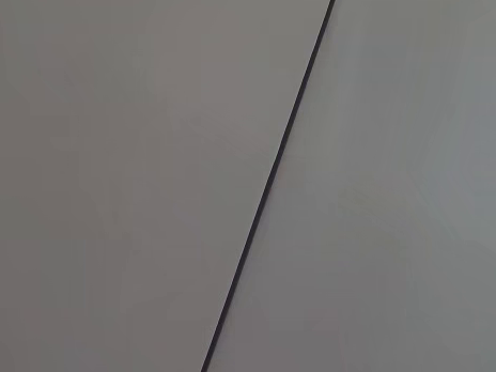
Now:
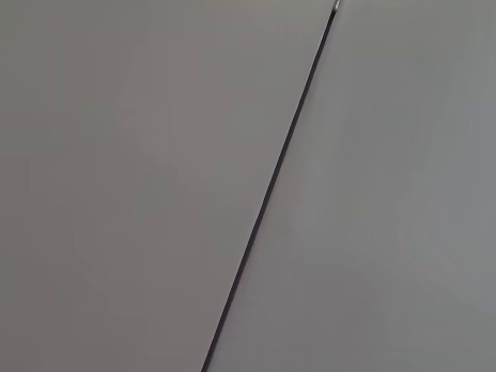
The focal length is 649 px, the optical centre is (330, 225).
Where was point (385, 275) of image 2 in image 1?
[410, 225]
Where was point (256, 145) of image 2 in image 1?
[270, 87]
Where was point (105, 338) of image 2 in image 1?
[114, 291]
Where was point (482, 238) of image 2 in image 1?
out of view
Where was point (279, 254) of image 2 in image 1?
[297, 204]
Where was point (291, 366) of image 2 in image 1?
[311, 320]
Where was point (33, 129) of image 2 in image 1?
[32, 70]
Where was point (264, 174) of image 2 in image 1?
[280, 118]
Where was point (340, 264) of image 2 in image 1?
[362, 214]
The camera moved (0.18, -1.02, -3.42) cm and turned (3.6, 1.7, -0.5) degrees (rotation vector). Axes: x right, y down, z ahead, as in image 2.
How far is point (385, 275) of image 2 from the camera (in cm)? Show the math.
Same point in image 1: (410, 225)
Lens distortion: small
Without the rotation = (410, 225) rotated by (-3.6, -1.7, 0.5) degrees = (390, 266)
Disparity in y = 266 - 275 = -9 px, too small to triangulate
Estimated depth ≈ 58.3 cm
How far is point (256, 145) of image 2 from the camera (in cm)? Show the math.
Same point in image 1: (270, 87)
Lens distortion: small
Without the rotation = (270, 87) rotated by (-3.6, -1.7, 0.5) degrees = (252, 128)
Disparity in y = 128 - 145 = -17 px
Pixels from centre = 128 - 225 = -97 px
Depth = (focal length * move down - pixels from centre * move ahead) / disparity = (649 * (-1.02) - (-97) * (-3.42)) / (-17) = (-661.98 - 331.74) / (-17) = -993.72 / (-17) = 58.5 cm
